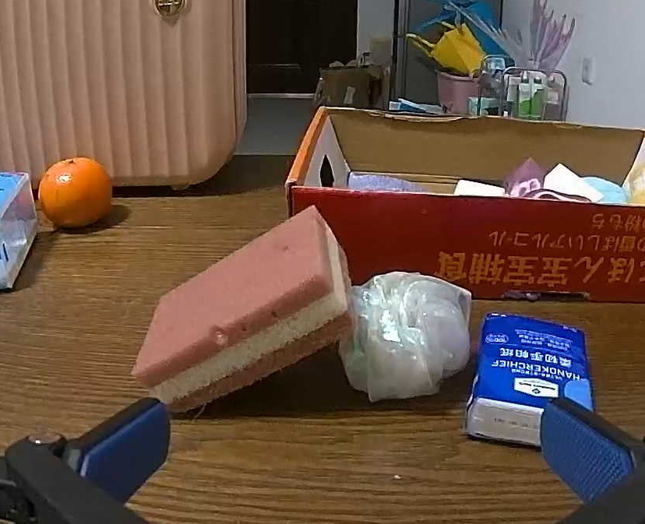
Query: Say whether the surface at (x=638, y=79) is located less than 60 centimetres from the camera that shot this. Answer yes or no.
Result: No.
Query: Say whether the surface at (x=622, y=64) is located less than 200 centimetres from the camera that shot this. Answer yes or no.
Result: Yes.
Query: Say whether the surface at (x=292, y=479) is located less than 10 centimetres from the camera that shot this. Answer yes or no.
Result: No.
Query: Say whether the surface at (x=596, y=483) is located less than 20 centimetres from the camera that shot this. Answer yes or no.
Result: Yes.
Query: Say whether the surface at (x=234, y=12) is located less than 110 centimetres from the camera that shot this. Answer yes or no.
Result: Yes.
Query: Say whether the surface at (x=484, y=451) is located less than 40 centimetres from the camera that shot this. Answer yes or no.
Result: Yes.
